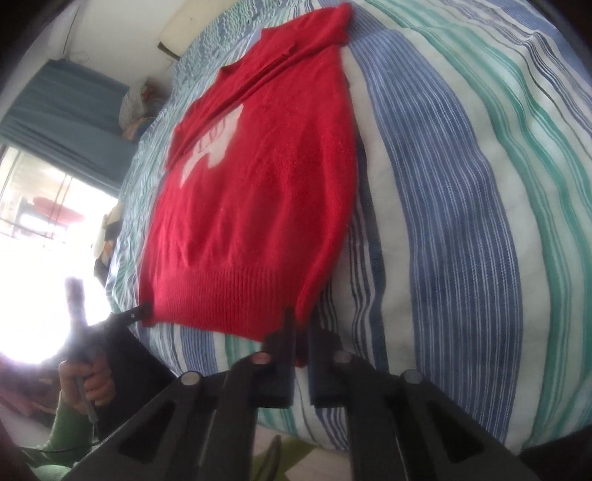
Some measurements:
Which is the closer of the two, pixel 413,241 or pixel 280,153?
pixel 413,241
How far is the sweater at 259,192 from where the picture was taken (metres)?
0.148 meters
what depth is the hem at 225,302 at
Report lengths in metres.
0.145 meters
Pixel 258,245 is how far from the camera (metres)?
0.140 meters
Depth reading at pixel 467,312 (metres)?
0.071 meters
